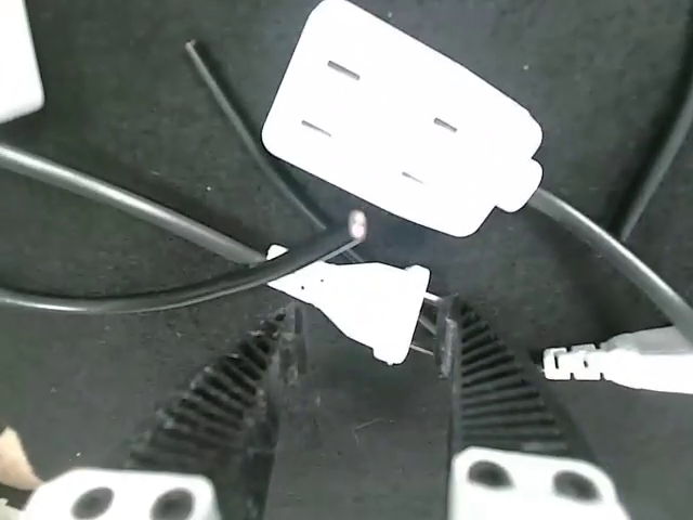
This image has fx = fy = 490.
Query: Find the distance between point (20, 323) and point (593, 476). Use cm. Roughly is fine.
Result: ~16 cm
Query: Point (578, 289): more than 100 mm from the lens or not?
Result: Yes
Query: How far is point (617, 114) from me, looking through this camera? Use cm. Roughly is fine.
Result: Point (617, 114) sits about 11 cm away.
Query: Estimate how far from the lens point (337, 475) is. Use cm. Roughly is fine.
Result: The depth is 18 cm.
